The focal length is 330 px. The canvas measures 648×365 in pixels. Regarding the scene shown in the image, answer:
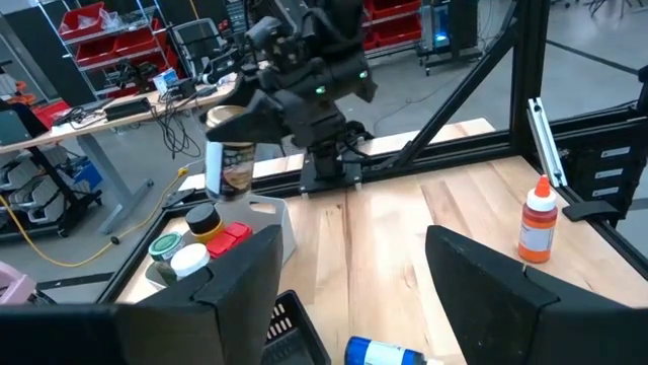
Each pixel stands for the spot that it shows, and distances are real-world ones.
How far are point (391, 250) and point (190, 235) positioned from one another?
0.960 ft

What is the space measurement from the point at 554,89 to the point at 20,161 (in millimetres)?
4206

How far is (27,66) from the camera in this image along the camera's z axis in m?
4.184

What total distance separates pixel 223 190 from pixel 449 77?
142.71 inches

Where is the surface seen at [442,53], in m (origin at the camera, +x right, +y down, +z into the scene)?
(1.379, -1.564, 3.863)

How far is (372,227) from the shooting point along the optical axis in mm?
540

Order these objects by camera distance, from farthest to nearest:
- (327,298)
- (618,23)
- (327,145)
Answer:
1. (618,23)
2. (327,145)
3. (327,298)

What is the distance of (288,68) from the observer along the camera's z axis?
1.176 feet

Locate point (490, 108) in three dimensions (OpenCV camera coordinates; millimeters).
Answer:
(1292, -601, 2567)

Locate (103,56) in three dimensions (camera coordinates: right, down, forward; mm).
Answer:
(-2586, -1496, 3763)

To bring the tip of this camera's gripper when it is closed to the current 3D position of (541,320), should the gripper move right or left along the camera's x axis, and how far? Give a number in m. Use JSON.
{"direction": "right", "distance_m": 0.028}

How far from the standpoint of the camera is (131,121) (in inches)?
76.36

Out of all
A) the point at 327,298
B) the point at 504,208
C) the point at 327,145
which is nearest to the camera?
the point at 327,298

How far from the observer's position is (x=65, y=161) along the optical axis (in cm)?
281.5

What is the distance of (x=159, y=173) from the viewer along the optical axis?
3105 mm

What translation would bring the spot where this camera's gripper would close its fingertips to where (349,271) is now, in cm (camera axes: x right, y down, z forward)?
(2.3, 10.5, 36.3)

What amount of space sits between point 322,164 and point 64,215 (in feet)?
9.226

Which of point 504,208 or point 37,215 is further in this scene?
point 37,215

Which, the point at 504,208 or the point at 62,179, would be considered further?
the point at 62,179

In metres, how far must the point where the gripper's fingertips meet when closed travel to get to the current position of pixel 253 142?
0.279

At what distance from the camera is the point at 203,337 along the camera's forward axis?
55mm

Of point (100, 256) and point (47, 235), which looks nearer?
point (100, 256)

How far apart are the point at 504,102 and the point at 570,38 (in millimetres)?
1886

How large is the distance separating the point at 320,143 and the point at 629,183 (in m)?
0.598

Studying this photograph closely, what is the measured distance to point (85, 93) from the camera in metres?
4.414

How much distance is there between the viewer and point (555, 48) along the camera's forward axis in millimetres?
3536

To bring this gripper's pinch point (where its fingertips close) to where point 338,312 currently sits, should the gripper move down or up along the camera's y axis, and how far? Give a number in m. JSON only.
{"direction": "down", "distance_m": 0.144}
